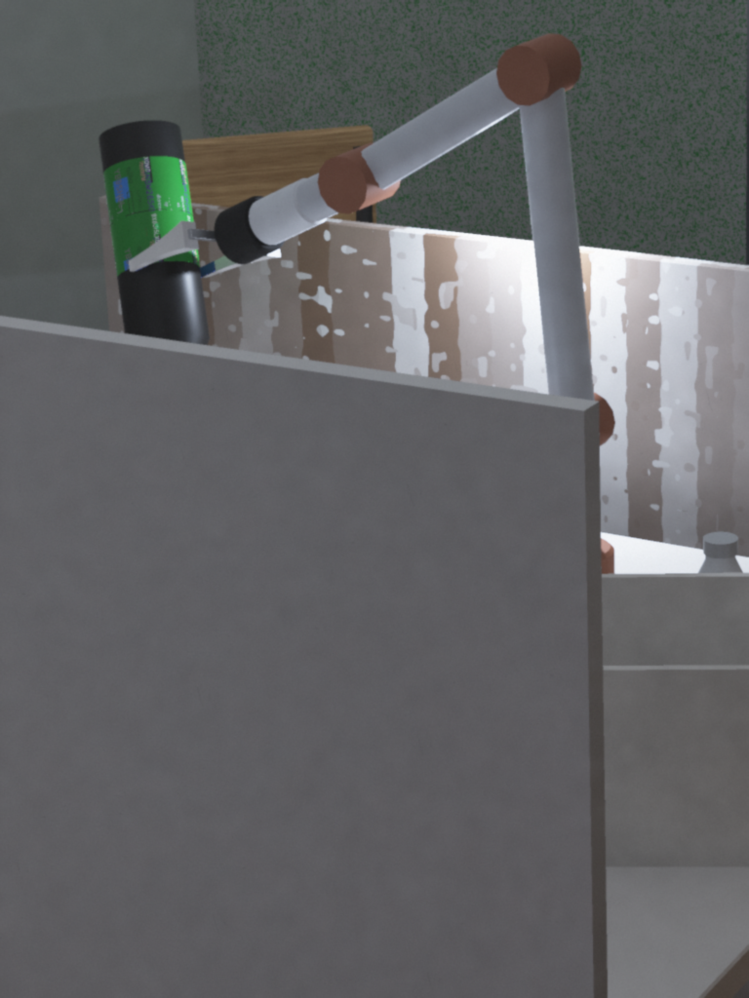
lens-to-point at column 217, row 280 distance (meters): 3.20
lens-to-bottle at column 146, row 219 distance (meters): 2.93
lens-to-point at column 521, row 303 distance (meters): 3.00
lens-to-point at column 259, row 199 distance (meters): 2.83
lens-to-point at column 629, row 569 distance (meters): 2.81
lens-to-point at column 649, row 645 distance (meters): 2.36
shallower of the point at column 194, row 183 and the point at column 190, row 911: point at column 190, row 911
